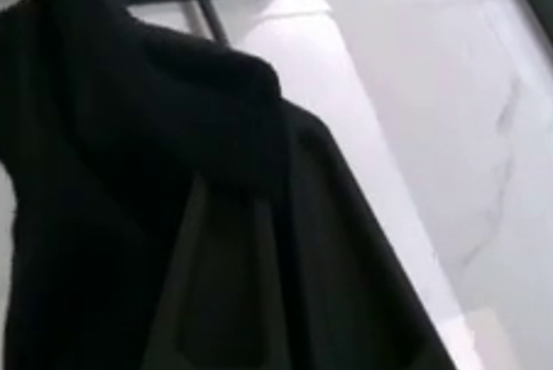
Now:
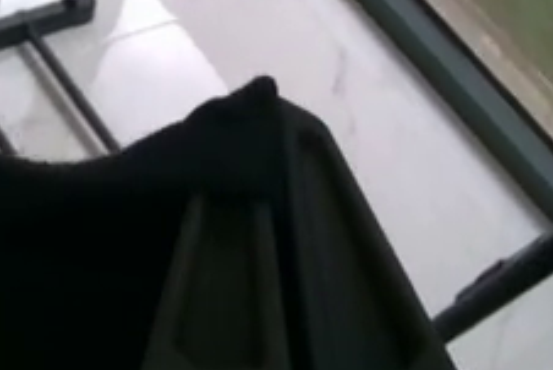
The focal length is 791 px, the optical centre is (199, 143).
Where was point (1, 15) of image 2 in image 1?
out of view
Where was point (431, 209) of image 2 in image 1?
out of view
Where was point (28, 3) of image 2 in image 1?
out of view
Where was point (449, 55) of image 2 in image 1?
out of view
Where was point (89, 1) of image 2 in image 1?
out of view
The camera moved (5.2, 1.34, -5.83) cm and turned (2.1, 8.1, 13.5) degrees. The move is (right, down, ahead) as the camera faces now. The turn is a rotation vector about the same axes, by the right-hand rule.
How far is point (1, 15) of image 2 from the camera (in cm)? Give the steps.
Same point in image 1: out of view, so can't triangulate
Depth ~ 130.8 cm
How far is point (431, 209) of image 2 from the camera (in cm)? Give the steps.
Same point in image 1: out of view, so can't triangulate
Depth ~ 141.1 cm
